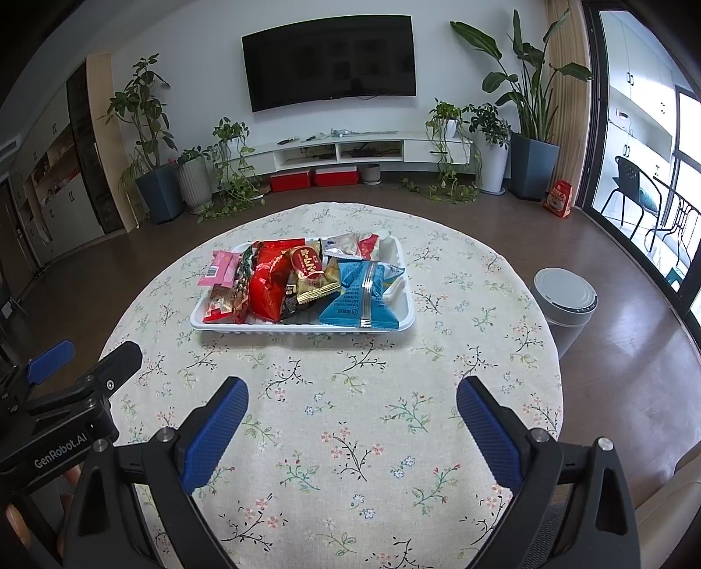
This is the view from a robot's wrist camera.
(1) How far away does the surface at (327, 351) sit from the point where this was shot?
Solution: 289 mm
(2) What's the distance to the surface at (285, 327) from the camera position?
Solution: 279 mm
(3) Distance, the surface at (327, 351) to the surface at (285, 327)?
Solution: 53 mm
(4) Measure the straight-line distance from the surface at (474, 137) to the surface at (345, 165).
Solution: 1056 mm
(5) What depth would a depth sensor at the camera report for the surface at (193, 188)?
Solution: 1897 mm
(6) The surface at (474, 137) is how far from the camera?
Solution: 1608 mm
(7) Which is nearer to us in this shot, the surface at (320, 232) or the surface at (345, 165)?
Solution: the surface at (320, 232)
